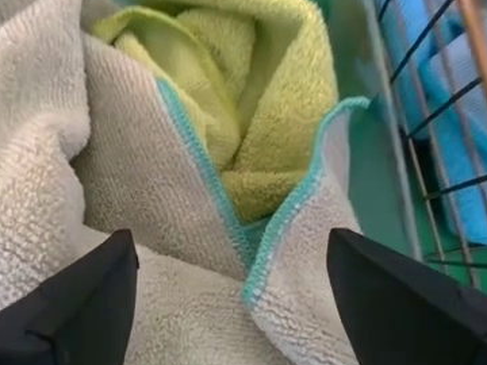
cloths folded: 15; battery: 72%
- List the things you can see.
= Grey cloths with teal edging, a yellow-green cloth, blue fabric, wire bars, a green surface and two dark gripper fingertips.
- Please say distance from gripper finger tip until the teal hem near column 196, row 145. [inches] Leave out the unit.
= 2.5
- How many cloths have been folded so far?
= 15 cloths
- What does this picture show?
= A gripper's two dark fingertips reach toward a pile of grey and yellow-green cloths, some with teal edging, beside a wire basket.
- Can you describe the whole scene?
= Grey cloths with teal edges lie in a loose pile with a yellow-green cloth on a green surface. At the right, a wire basket or rack has blue fabric behind its bars. Two dark gripper fingertips come in from the bottom of the view.
